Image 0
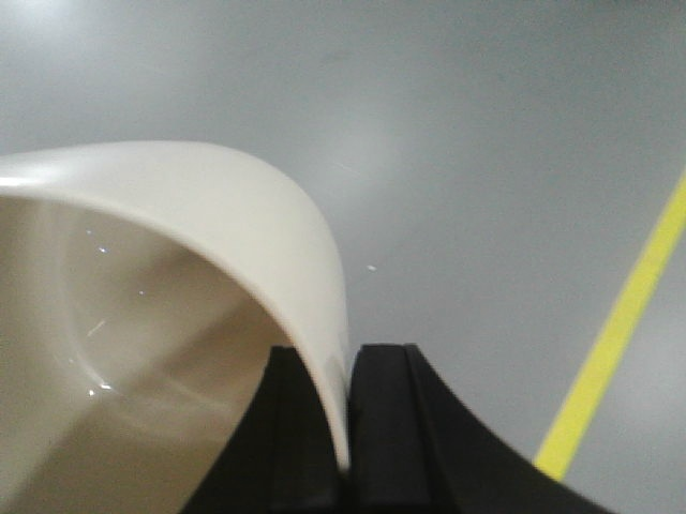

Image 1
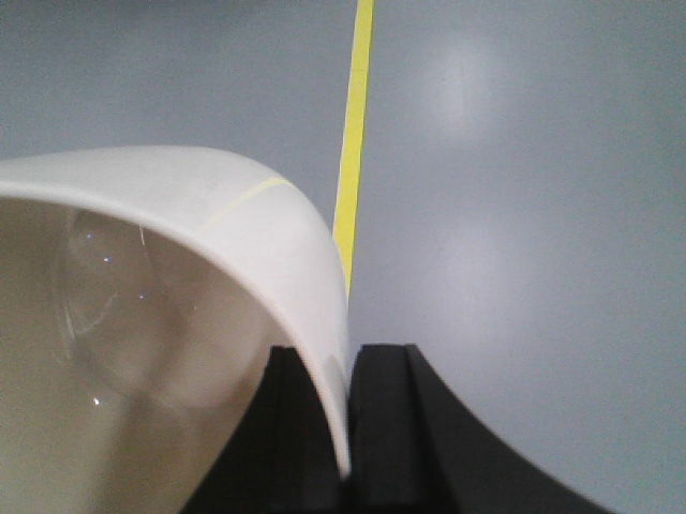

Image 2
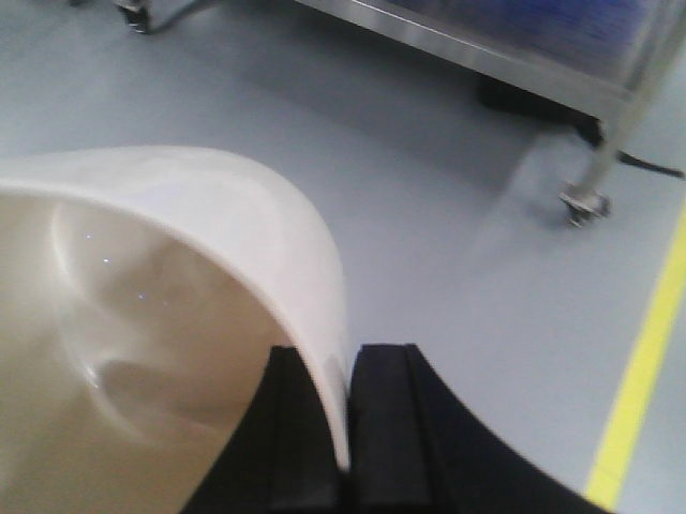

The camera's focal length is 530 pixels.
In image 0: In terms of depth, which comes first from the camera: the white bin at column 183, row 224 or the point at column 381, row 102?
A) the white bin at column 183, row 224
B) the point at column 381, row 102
A
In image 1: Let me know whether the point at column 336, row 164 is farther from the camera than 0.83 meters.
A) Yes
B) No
A
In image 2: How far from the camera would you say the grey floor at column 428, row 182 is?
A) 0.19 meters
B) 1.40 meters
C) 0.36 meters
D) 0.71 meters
B
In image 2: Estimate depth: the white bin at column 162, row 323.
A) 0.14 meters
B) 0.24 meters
B
